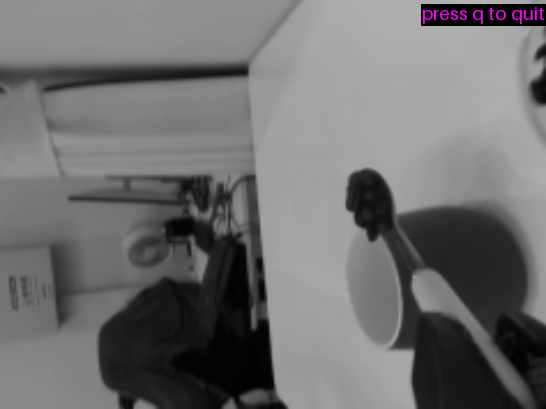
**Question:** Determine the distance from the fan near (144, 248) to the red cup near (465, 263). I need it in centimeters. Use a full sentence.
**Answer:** In the real scene, the fan near (144, 248) and the red cup near (465, 263) are separated by 242.9 cm, point to point.

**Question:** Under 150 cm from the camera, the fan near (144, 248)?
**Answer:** No

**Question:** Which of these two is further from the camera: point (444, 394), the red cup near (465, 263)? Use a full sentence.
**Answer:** Between the red cup near (465, 263) and point (444, 394), the one that lies farther from the camera is the red cup near (465, 263).

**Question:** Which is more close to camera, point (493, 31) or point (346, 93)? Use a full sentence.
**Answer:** Looking at point (493, 31) and point (346, 93), the camera sits closer to point (493, 31).

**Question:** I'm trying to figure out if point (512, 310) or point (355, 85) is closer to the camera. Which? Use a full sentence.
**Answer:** Of point (512, 310) and point (355, 85), the lower depth value goes to point (512, 310).

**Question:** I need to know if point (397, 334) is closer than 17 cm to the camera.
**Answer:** No

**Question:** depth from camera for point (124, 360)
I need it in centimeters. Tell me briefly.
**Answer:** The camera is separated from point (124, 360) by 211.0 cm.

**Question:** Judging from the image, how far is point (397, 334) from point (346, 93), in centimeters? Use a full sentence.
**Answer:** The real-world distance between point (397, 334) and point (346, 93) is approximately 29.7 cm.

